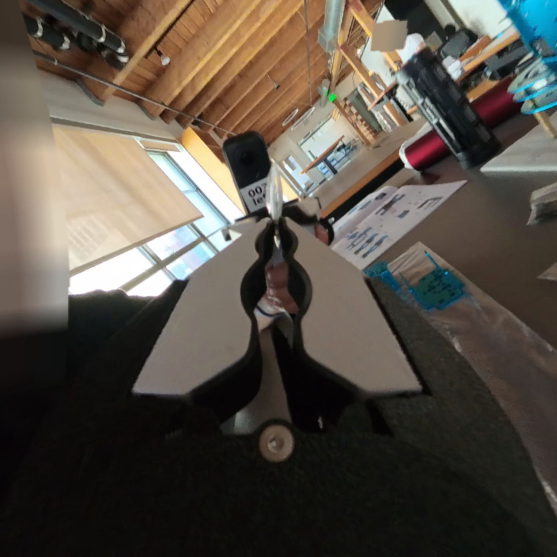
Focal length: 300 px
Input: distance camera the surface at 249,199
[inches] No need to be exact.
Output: 13 inches.
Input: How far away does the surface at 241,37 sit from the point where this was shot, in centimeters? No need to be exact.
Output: 436 centimeters.
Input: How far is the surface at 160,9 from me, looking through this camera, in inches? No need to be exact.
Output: 116 inches.
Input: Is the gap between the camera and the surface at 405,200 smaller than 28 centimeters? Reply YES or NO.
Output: NO.
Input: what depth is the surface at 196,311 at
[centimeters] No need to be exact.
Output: 8 centimeters.
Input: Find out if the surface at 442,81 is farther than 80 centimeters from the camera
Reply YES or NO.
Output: NO.
